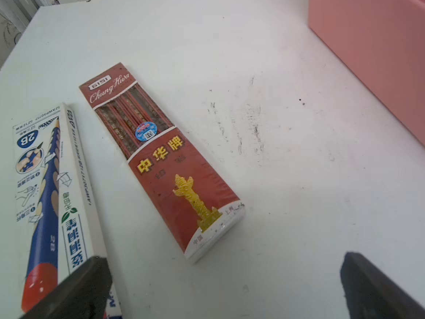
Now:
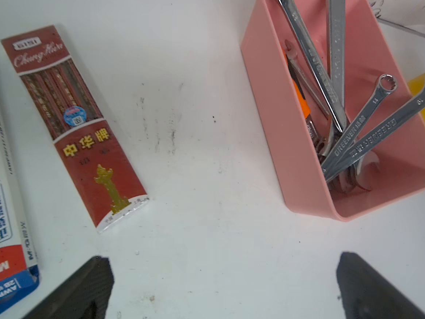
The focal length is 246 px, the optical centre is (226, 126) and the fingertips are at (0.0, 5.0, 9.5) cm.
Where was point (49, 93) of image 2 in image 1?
[120, 118]
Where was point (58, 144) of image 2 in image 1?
[132, 162]
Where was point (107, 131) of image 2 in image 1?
[181, 138]
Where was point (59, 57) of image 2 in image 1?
[126, 85]
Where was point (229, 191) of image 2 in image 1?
[354, 181]
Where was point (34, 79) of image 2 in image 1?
[107, 109]
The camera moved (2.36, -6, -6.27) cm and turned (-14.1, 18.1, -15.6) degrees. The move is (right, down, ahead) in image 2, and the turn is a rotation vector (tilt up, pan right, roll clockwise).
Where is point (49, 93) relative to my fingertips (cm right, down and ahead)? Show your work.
In image 1: (120, 118)
Lens distortion: small
Without the rotation = (120, 118) rotated by (14.1, -18.1, 15.6) degrees = (17, -4)
Disparity in y = -4 − 93 = -97 px
Pixels from centre = -4 − 126 = -130 px
Depth = (focal length × move down − pixels from centre × move ahead) ÷ disparity = (246 × (-6) − (-130) × (-6.27)) ÷ (-97) = (-1476 − 815.1) ÷ (-97) = -2291.1 ÷ (-97) = 23.6 cm
Right of the camera ≈ -17.0 cm
Down from the camera ≈ -3.0 cm
Offset = (right, down, depth) − fingertips = (-17.0, -3.0, 23.6) − (0.0, 5.0, 9.5) = (-17.0, -8.0, 14.1) cm
If I closed now, would that point be between the fingertips? no
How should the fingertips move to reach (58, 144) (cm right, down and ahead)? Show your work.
In image 1: (132, 162)
Lens distortion: small
Without the rotation = (132, 162) rotated by (14.1, -18.1, 15.6) degrees = (27, 58)
Disparity in y = 58 − 144 = -86 px
Pixels from centre = 58 − 126 = -68 px
Depth = (focal length × move down − pixels from centre × move ahead) ÷ disparity = (246 × (-6) − (-68) × (-6.27)) ÷ (-86) = (-1476 − 426.36) ÷ (-86) = -1902.36 ÷ (-86) = 22.1 cm
Right of the camera = (x − centre x) × depth ÷ focal length = (58 − 226) × 22.1 ÷ 246 = -15.1 cm
Down from the camera = (y − centre y) × depth ÷ focal length = (144 − 126) × 22.1 ÷ 246 = 1.6 cm
Offset = (right, down, depth) − fingertips = (-15.1, 1.6, 22.1) − (0.0, 5.0, 9.5) = (-15.1, -3.4, 12.6) cm
If I closed now, would that point be between the fingertips? no
